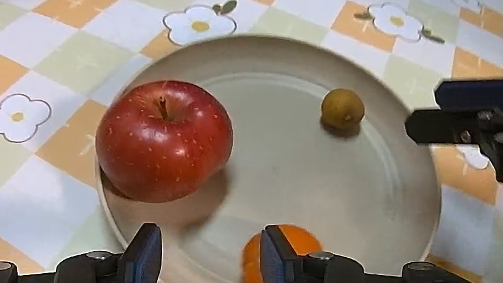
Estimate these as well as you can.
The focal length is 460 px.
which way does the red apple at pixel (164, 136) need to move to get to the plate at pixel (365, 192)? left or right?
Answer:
Right.
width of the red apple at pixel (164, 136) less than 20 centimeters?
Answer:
Yes.
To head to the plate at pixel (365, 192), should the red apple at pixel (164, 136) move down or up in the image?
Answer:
Down.
